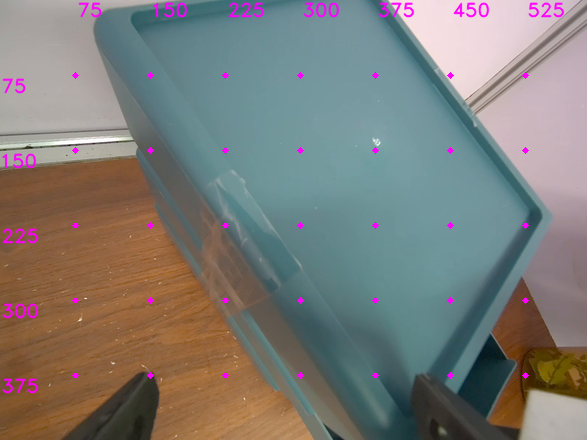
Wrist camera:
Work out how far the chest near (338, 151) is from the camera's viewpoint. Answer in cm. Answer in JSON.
{"estimate_cm": 12.9}
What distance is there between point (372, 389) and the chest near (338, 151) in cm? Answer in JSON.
{"estimate_cm": 9.9}
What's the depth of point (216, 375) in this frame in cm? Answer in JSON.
{"estimate_cm": 26.7}
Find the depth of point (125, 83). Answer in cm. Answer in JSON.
{"estimate_cm": 9.6}
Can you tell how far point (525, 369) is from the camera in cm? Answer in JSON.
{"estimate_cm": 41.2}
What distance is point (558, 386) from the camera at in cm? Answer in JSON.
{"estimate_cm": 37.7}
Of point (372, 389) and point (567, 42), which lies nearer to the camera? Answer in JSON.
{"estimate": "point (372, 389)"}
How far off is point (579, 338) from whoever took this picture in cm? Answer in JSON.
{"estimate_cm": 46.9}
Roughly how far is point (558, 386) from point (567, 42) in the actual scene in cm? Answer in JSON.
{"estimate_cm": 53.0}
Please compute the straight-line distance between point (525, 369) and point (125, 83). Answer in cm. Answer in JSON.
{"estimate_cm": 62.7}
